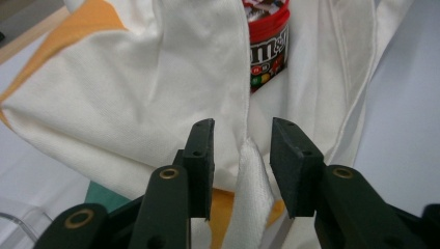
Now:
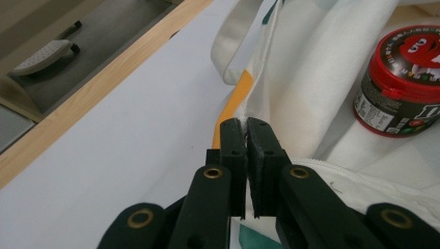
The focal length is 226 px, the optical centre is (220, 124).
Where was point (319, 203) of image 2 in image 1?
on the gripper
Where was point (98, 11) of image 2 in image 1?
[24, 23]
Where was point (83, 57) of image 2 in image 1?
hidden
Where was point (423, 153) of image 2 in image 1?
[265, 99]
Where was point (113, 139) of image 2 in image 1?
out of view
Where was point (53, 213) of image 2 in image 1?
out of view
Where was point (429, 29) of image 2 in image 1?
out of view
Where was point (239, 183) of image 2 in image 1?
on the gripper
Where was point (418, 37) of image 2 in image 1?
out of view
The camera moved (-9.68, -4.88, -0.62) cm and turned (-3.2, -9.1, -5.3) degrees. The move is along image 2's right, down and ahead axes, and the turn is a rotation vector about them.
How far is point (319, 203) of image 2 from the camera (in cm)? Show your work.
In image 1: it moves with the camera, so can't triangulate
Depth ≈ 5.8 cm
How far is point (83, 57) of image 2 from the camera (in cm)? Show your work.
In image 1: hidden, so can't triangulate
Depth ≈ 153.1 cm
